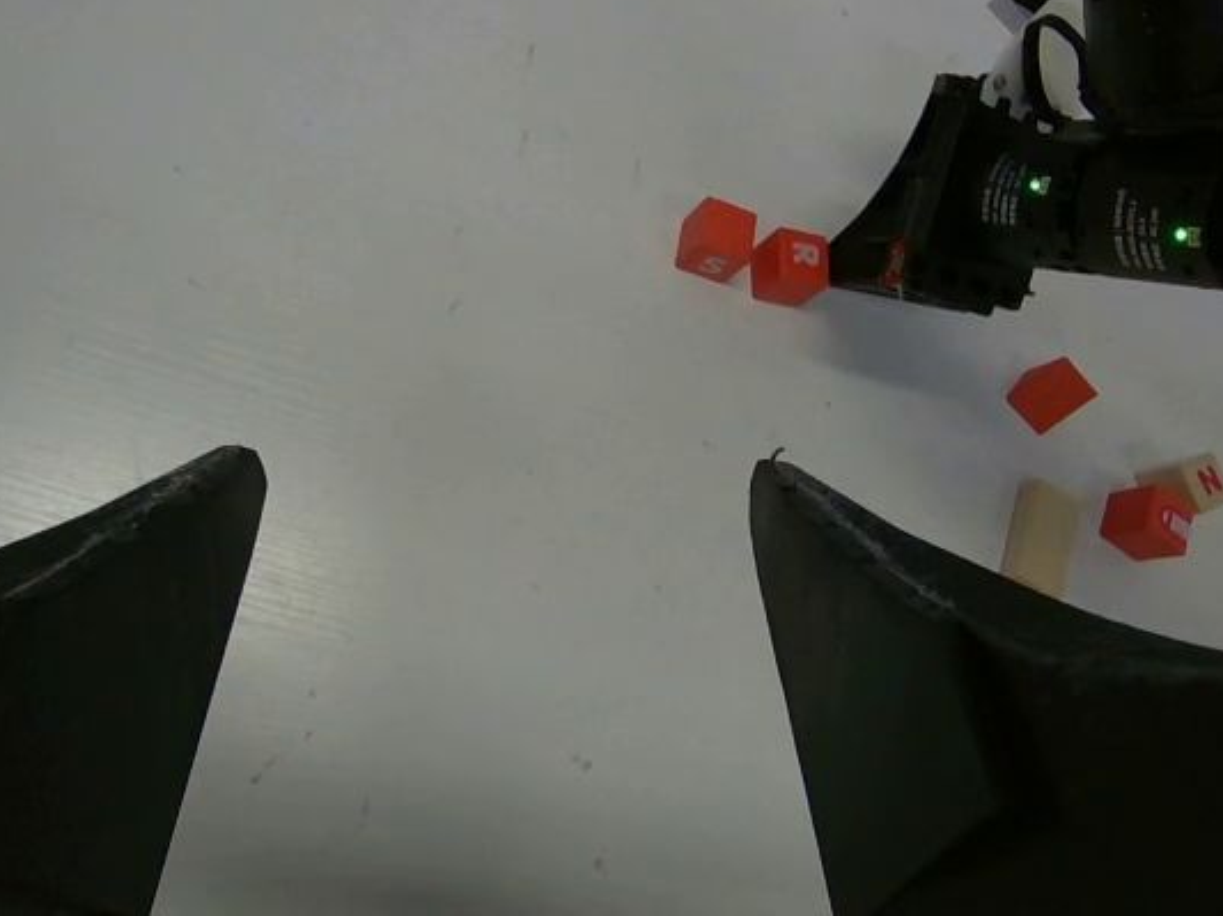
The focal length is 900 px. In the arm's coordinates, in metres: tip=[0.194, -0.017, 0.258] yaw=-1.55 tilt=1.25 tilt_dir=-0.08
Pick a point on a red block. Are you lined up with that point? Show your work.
Red block: pixel (717, 233)
Spot straight below the gripper: (333, 610)
Offset right in the picture ~ 0.168 m
Offset up in the picture ~ 0.187 m
Picture right, in the arm's axes = (cos(yaw), sin(yaw)) = (cos(-1.55), sin(-1.55)) = (0.021, -1.000)
Picture up, in the arm's axes = (-sin(yaw), cos(yaw)) = (1.000, 0.021)
Move = offset right * picture right + offset up * picture up = 0.168 * (0.021, -1.000) + 0.187 * (1.000, 0.021) = (0.191, -0.164) m
New position = tip + move = (0.194, -0.017) + (0.191, -0.164) = (0.385, -0.181) m
Length of the move = sqrt(0.191**2 + (-0.164)**2) = 0.252 m
Lined up (within 0.02 m)? 0.252 >= 0.02, so no
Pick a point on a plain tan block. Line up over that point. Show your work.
Plain tan block: pixel (1045, 519)
Spot straight below the gripper: (333, 610)
Offset right in the picture ~ 0.370 m
Offset up in the picture ~ 0.060 m
Picture right, in the arm's axes = (cos(yaw), sin(yaw)) = (cos(-1.55), sin(-1.55)) = (0.021, -1.000)
Picture up, in the arm's axes = (-sin(yaw), cos(yaw)) = (1.000, 0.021)
Move = offset right * picture right + offset up * picture up = 0.370 * (0.021, -1.000) + 0.060 * (1.000, 0.021) = (0.068, -0.369) m
New position = tip + move = (0.194, -0.017) + (0.068, -0.369) = (0.262, -0.386) m
Length of the move = sqrt(0.068**2 + (-0.369)**2) = 0.375 m
Lined up before moving (within 0.02 m)? 0.375 >= 0.02, so no
